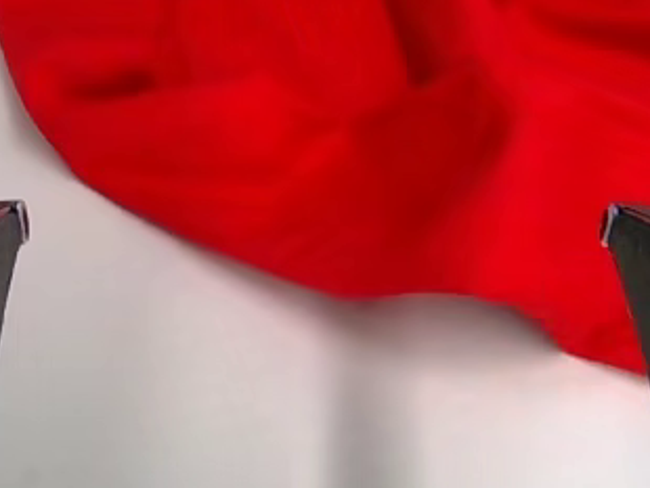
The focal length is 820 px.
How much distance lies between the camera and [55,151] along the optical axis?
19.5 centimetres

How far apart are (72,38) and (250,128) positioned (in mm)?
55

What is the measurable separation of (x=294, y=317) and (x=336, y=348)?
0.036 feet

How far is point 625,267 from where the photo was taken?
0.103m

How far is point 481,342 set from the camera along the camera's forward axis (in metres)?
0.177

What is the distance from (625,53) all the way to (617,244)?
0.164 meters

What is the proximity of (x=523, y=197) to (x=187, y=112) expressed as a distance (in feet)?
0.260

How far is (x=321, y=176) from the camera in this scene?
19.1 cm

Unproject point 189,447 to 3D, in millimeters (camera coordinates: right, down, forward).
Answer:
(-26, 38, 158)

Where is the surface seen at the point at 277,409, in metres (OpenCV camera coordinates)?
(-0.009, 0.032, 0.164)

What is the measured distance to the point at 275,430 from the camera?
162mm

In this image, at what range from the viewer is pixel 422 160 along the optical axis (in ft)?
0.604

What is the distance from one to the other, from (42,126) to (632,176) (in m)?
0.142

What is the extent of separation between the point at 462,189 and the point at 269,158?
0.155 ft

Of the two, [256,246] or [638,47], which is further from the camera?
[638,47]

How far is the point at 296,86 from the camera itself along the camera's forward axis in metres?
0.210

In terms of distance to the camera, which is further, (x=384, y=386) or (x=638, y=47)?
(x=638, y=47)

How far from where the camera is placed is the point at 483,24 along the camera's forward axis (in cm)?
21.1

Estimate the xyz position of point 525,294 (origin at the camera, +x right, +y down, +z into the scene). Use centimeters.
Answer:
(3.9, 0.9, 16.6)

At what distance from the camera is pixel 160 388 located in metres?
0.164
